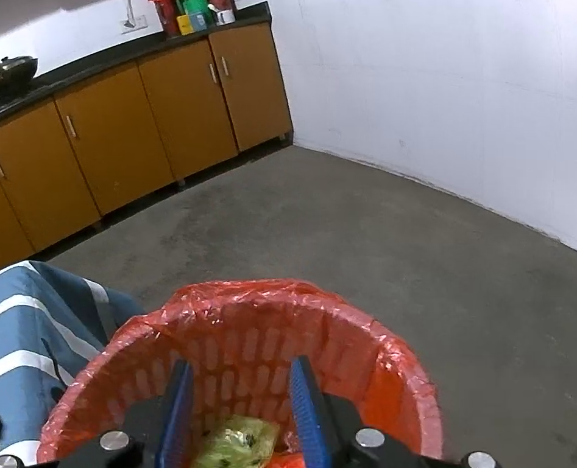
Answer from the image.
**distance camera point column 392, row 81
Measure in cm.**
140.8

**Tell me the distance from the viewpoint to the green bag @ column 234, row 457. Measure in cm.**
33.0

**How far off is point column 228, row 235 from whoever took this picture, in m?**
1.441

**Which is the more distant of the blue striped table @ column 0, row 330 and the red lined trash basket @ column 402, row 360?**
blue striped table

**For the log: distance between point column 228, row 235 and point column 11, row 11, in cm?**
184.5

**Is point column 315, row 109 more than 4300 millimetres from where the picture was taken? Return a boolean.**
false

